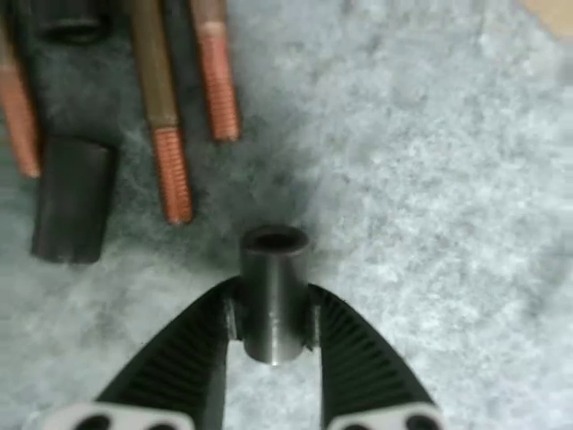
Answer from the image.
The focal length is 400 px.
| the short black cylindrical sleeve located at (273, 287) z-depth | 10 cm |
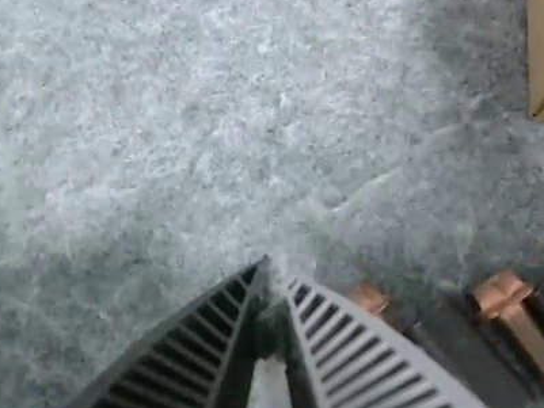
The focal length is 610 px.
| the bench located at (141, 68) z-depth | 20 cm |
